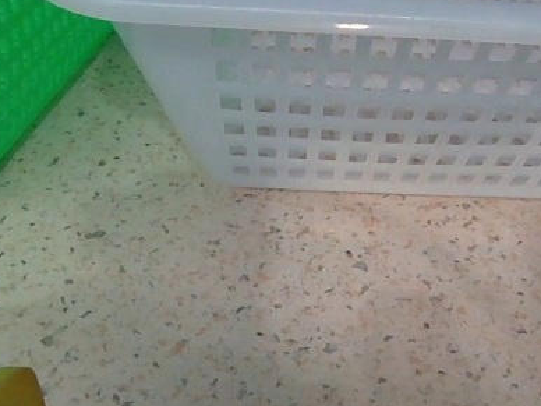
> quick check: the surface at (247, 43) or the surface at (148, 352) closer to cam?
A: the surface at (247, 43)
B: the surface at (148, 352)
A: the surface at (247, 43)
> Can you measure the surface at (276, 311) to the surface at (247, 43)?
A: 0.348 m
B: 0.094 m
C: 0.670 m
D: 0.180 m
B: 0.094 m
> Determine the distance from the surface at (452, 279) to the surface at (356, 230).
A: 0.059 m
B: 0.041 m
B: 0.041 m
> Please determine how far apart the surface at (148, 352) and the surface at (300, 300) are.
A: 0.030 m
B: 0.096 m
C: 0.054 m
C: 0.054 m
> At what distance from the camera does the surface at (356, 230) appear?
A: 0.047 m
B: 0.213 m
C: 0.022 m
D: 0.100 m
B: 0.213 m
